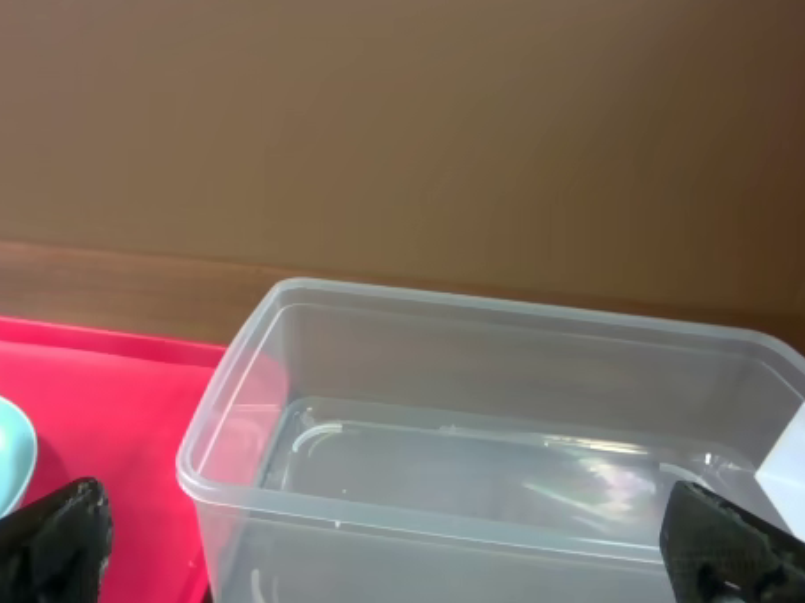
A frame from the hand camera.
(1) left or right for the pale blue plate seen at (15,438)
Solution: Left.
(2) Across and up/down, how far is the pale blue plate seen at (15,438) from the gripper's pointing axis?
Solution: Left 0.210 m, down 0.135 m.
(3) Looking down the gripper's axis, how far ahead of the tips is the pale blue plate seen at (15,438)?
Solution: 0.185 m.
